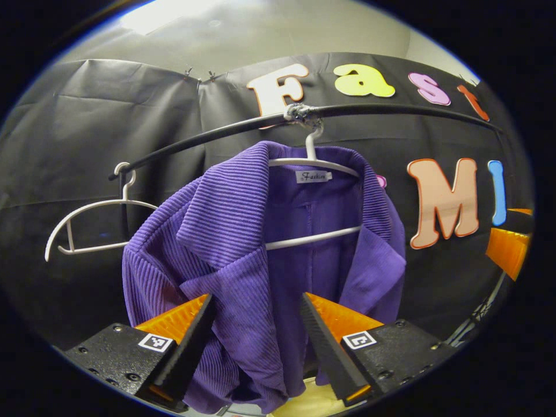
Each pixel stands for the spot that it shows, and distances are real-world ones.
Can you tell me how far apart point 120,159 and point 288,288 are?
21.44 inches

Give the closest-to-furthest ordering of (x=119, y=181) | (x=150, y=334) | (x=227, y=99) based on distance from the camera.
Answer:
(x=150, y=334) < (x=119, y=181) < (x=227, y=99)

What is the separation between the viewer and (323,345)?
0.07 metres

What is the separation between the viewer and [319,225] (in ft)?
0.74

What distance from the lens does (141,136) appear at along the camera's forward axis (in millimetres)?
424

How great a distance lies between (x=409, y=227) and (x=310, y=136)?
448 millimetres

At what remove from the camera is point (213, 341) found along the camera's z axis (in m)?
0.12

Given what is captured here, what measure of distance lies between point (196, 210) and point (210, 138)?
6.30 inches

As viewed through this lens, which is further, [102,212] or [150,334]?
[102,212]

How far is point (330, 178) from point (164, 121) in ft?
2.10

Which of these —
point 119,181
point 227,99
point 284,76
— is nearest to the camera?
point 119,181

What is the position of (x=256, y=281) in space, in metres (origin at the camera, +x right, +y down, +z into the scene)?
(-0.014, 0.061, 0.125)

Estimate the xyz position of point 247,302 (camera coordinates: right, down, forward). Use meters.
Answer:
(-0.021, 0.080, 0.122)

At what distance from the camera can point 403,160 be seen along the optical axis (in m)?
0.44

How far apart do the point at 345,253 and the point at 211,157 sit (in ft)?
2.00

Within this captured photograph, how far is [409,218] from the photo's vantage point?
1.445ft

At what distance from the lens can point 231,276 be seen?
0.12 meters

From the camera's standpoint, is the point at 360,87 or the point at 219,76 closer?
the point at 360,87

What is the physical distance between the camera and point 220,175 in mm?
142

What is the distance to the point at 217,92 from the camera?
69.4 cm

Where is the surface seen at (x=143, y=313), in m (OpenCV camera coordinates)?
(-0.108, 0.100, 0.099)

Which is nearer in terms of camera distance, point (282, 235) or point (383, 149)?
point (282, 235)

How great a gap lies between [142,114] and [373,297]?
794mm
